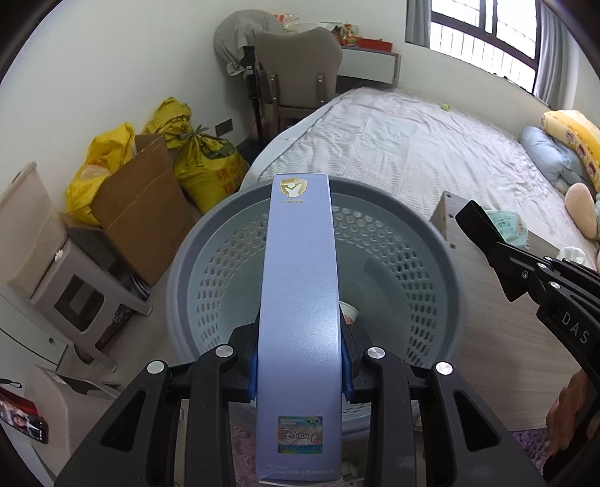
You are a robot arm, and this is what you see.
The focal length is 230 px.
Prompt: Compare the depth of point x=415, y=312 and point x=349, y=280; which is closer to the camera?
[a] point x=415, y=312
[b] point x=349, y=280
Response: [a] point x=415, y=312

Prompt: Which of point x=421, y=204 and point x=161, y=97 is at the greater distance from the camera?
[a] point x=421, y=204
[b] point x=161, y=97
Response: [b] point x=161, y=97

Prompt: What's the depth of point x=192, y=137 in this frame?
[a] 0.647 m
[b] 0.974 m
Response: [b] 0.974 m

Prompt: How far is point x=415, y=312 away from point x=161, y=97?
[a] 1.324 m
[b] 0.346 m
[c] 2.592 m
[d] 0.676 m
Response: [a] 1.324 m

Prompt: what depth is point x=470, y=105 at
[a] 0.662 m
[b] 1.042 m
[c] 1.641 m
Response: [b] 1.042 m

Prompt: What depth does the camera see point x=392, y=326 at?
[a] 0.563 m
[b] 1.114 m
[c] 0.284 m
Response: [c] 0.284 m

